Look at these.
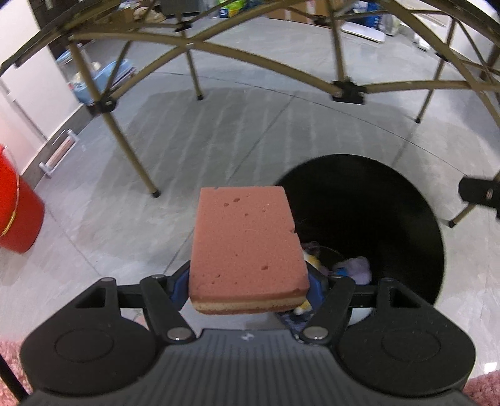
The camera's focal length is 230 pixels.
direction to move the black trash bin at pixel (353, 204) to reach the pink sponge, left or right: left
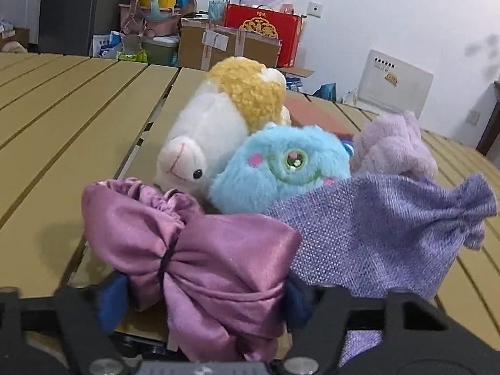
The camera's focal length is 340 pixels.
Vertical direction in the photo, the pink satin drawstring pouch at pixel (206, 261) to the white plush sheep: up.
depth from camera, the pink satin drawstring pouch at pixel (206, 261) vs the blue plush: closer
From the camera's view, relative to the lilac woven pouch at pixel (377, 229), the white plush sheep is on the left.
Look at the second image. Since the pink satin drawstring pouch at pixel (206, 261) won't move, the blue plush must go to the left in the image to meet it.
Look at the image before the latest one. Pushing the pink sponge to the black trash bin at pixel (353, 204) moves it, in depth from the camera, farther
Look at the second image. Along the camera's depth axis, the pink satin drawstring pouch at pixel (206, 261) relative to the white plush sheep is closer.
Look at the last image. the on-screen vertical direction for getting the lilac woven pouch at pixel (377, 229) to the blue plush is up
